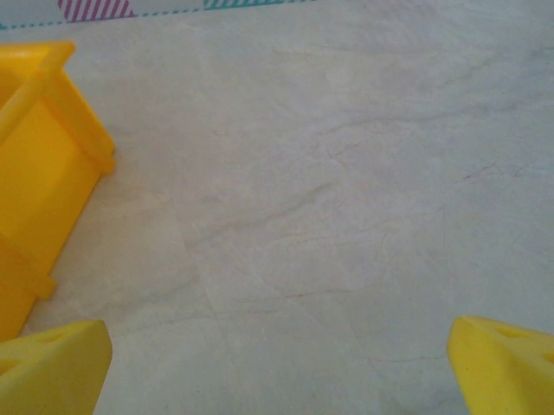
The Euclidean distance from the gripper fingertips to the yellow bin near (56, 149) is 7 in.
